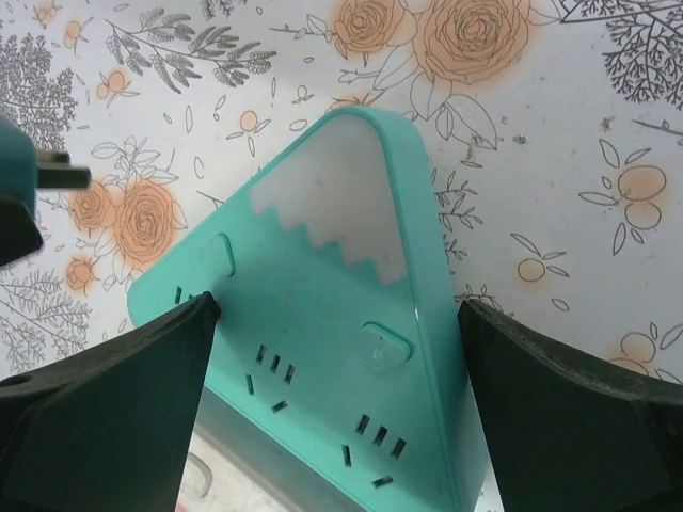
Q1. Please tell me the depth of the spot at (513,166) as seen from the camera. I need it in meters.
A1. 0.146 m

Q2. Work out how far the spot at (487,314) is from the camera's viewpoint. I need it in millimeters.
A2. 126 mm

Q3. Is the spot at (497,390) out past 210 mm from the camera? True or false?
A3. false

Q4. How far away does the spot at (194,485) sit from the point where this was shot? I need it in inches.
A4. 6.4 in

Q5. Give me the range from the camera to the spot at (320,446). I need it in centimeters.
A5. 13.9 cm

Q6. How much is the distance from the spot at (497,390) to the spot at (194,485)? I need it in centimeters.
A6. 12.3 cm

